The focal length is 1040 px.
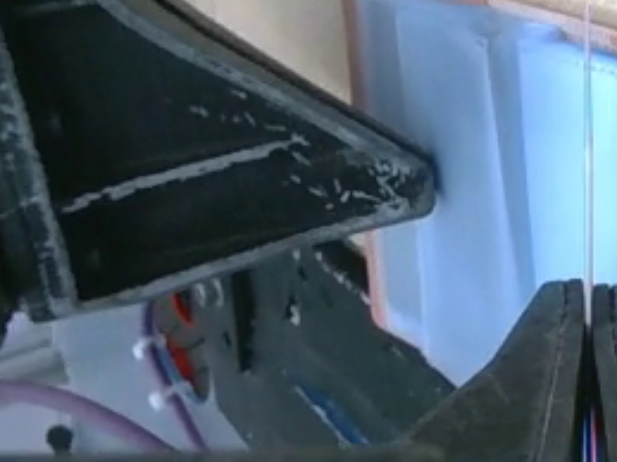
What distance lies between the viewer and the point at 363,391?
0.35m

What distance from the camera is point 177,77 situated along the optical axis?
0.23m

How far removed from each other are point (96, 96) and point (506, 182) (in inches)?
3.32

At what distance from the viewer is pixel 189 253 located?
0.783 ft

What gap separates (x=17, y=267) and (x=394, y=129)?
8.8 centimetres

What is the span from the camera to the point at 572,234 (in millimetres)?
205

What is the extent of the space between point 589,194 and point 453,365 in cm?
7.6

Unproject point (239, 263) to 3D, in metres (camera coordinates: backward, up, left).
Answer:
(-0.241, -0.007, 0.014)

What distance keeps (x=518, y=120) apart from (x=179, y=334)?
1.064ft

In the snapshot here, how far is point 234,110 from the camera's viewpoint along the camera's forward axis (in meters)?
0.23

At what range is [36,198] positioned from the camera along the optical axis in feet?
0.73

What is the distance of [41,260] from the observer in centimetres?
22.9

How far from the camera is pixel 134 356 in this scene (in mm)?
619

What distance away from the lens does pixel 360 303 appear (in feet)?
1.07

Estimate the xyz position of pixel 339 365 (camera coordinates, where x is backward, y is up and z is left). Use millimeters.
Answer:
(-359, -44, -12)

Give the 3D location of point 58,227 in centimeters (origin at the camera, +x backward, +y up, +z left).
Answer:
(-22.7, 0.1, 4.7)

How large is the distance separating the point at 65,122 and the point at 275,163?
4.2cm
